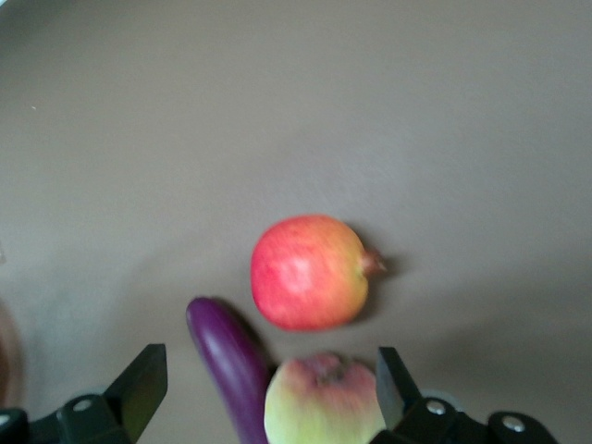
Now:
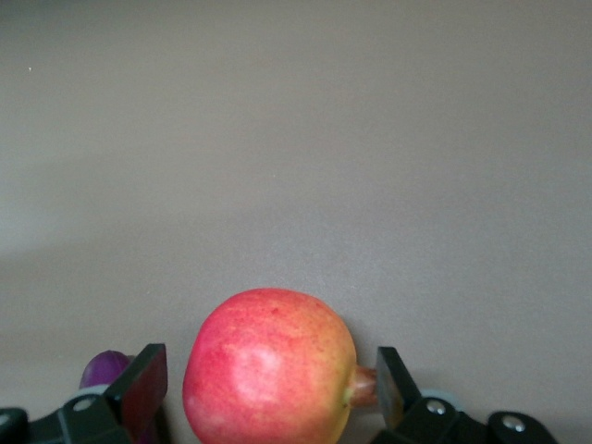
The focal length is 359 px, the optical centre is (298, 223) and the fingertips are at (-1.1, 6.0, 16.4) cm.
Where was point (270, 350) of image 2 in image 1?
[299, 259]
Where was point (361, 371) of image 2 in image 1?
[364, 253]
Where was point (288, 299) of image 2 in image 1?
[301, 222]
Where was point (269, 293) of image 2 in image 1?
[288, 223]
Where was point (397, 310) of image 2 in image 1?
[386, 203]
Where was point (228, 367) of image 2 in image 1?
[276, 276]
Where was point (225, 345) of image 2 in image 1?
[270, 264]
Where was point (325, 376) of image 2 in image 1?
[339, 263]
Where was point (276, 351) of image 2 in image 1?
[302, 258]
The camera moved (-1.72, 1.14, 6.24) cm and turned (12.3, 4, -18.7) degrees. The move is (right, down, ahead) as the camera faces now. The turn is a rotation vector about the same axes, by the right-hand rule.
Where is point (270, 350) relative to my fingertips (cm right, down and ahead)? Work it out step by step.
In image 1: (299, 259)
Lens distortion: small
Without the rotation = (299, 259) rotated by (-12.3, -4, 18.7) degrees = (249, 333)
Disparity in x = 249 − 270 = -21 px
Pixels from centre = 249 − 298 = -49 px
Depth = (focal length × move right − pixels from centre × move ahead) ÷ disparity = (359 × (-1.72) − (-49) × 6.24) ÷ (-21) = (-617.48 − (-305.76)) ÷ (-21) = -311.72 ÷ (-21) = 14.8 cm
Right of the camera = (x − centre x) × depth ÷ focal length = (270 − 298) × 14.8 ÷ 359 = -1.2 cm
Down from the camera = (y − centre y) × depth ÷ focal length = (350 − 223) × 14.8 ÷ 359 = 5.2 cm
From the fingertips = (right, down, depth) − fingertips = (-1.2, 5.2, 14.8) − (-1.1, 6.0, 16.4) = (-0.1, -0.8, -1.6) cm
Between the fingers? yes
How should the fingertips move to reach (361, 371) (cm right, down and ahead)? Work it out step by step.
In image 1: (364, 253)
Lens distortion: small
Without the rotation = (364, 253) rotated by (-12.3, -4, 18.7) degrees = (315, 348)
Disparity in x = 315 − 361 = -46 px
Pixels from centre = 315 − 298 = 17 px
Depth = (focal length × move right − pixels from centre × move ahead) ÷ disparity = (359 × (-1.72) − 17 × 6.24) ÷ (-46) = (-617.48 − 106.08) ÷ (-46) = -723.56 ÷ (-46) = 15.7 cm
Right of the camera = (x − centre x) × depth ÷ focal length = (361 − 298) × 15.7 ÷ 359 = 2.8 cm
Down from the camera = (y − centre y) × depth ÷ focal length = (371 − 223) × 15.7 ÷ 359 = 6.5 cm
From the fingertips = (right, down, depth) − fingertips = (2.8, 6.5, 15.7) − (-1.1, 6.0, 16.4) = (3.9, 0.5, -0.7) cm
Between the fingers? maybe
